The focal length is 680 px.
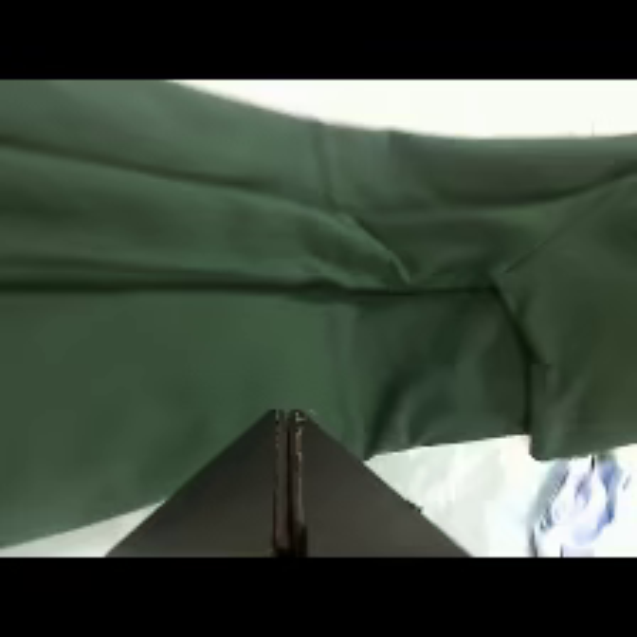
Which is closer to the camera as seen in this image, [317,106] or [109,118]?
[109,118]

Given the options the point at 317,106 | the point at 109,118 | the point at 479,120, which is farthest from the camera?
the point at 479,120

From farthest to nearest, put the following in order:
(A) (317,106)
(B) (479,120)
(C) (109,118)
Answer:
(B) (479,120), (A) (317,106), (C) (109,118)

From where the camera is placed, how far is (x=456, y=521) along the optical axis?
487 millimetres

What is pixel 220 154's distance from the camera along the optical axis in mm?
280

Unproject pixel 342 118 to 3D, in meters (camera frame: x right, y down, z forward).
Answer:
(0.023, -0.107, 0.346)

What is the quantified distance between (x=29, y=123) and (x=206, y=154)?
7.6 centimetres

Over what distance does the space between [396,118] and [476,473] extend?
0.886 ft

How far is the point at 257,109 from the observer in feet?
0.969

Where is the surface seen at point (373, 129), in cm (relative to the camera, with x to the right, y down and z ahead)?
(4.1, -10.6, 36.3)

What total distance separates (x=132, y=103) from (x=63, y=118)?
1.15 inches

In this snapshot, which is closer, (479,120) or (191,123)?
(191,123)

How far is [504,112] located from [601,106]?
252 mm

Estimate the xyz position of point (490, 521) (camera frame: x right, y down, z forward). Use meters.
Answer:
(0.153, 0.152, 0.540)

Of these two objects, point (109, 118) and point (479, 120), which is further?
point (479, 120)

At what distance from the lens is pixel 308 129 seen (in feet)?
1.054

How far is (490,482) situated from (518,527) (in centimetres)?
8.7

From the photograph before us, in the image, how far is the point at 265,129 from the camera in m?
0.299

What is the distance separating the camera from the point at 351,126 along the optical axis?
34.8cm

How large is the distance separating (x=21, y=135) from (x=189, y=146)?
7.0 cm

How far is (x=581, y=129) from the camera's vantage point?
649 millimetres

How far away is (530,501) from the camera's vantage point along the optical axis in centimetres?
61.1

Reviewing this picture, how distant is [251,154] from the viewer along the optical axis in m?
0.293
